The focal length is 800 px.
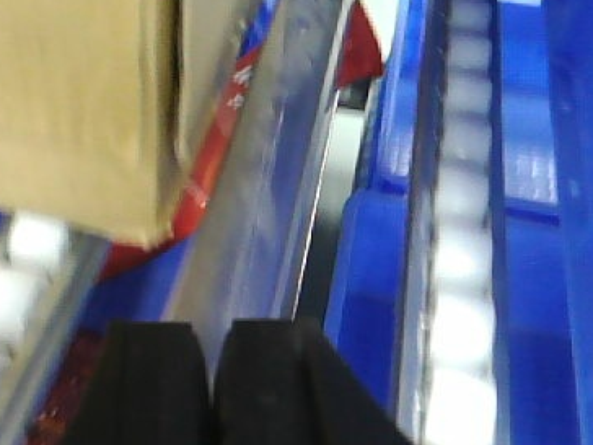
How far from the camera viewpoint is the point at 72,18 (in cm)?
22.2

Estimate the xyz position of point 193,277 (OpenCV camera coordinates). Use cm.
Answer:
(-3.4, 1.8, 26.6)

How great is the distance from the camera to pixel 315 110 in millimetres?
365

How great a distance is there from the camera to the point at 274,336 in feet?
0.36

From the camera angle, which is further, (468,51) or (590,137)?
(468,51)

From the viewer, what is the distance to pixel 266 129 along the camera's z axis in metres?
0.35

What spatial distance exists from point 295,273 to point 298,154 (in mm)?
72

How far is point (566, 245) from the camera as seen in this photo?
34.9 centimetres

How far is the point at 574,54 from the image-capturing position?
0.40 meters

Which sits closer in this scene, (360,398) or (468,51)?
(360,398)

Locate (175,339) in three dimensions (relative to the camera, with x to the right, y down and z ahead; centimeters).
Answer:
(-1.6, 1.6, 10.7)

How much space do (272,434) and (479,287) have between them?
10.28 inches

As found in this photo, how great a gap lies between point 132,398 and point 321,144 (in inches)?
10.54

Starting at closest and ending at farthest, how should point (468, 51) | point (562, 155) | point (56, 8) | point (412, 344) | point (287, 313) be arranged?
point (56, 8) → point (287, 313) → point (412, 344) → point (562, 155) → point (468, 51)

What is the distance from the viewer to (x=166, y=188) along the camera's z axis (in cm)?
28.8

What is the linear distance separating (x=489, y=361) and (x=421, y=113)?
146 millimetres

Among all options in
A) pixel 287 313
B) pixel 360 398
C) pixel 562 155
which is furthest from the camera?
pixel 562 155

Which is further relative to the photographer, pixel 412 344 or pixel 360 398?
pixel 412 344

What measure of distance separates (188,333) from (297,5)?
33.4 centimetres

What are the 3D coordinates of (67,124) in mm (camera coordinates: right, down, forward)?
(-75, -32, 257)

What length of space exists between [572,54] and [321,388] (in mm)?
349

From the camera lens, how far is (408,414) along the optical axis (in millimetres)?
291

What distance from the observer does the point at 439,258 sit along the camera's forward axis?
1.142 feet
